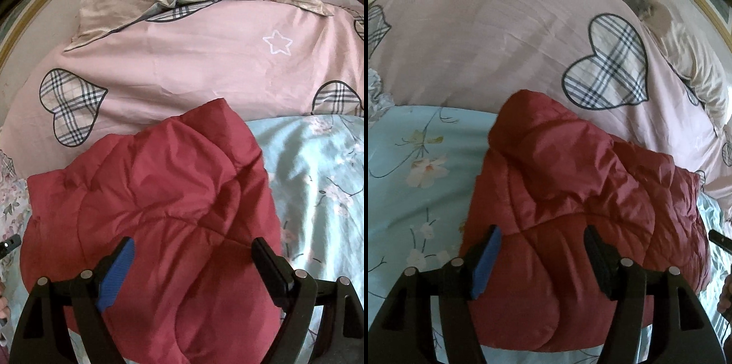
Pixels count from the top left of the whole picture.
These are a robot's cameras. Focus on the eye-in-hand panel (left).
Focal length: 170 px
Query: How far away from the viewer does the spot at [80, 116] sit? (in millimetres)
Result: Around 315 millimetres.
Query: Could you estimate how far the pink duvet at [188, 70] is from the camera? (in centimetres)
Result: Roughly 25.0 centimetres.
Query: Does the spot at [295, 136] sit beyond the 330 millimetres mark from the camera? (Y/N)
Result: N
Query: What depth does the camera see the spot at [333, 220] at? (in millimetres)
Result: It's roughly 151 millimetres from the lens.
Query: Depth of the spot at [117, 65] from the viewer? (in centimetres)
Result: I'd estimate 24.9 centimetres.
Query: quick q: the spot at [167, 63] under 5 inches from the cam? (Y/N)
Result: N
